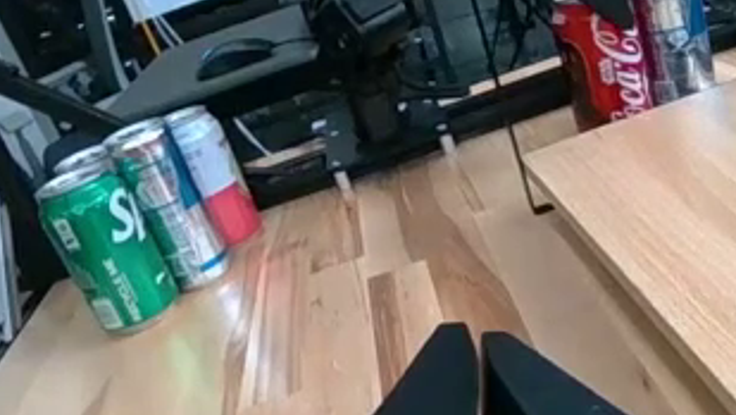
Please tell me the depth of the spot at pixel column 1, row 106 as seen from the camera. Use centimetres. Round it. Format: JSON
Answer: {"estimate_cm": 77}
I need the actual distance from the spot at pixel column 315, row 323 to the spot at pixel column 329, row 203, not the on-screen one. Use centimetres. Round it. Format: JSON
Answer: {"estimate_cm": 21}
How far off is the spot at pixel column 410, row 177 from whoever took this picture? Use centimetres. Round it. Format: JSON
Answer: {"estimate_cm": 71}
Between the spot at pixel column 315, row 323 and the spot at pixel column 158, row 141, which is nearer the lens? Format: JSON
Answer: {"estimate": "spot at pixel column 315, row 323"}
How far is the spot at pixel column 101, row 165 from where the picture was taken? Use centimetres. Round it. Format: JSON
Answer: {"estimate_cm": 61}
